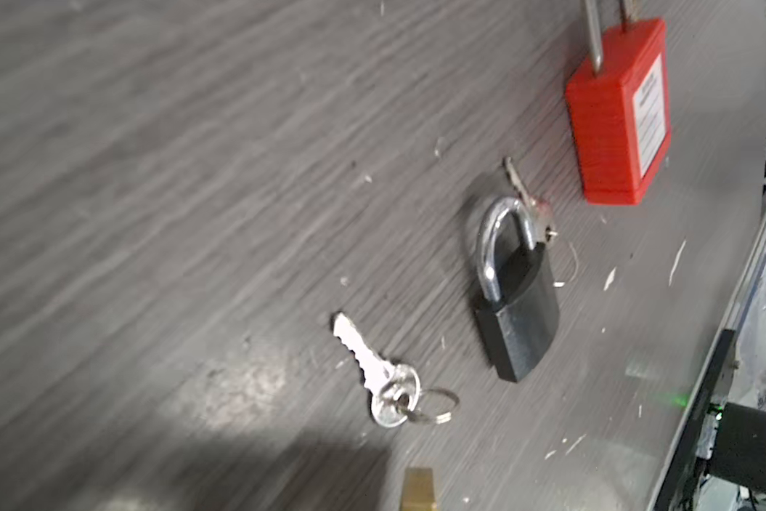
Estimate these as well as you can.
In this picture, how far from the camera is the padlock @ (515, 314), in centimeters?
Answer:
13.9 centimeters
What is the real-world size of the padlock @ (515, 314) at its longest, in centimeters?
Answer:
5.1 centimeters
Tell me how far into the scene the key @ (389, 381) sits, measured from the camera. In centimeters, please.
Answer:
11.9 centimeters
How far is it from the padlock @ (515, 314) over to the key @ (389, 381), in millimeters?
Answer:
43 millimeters
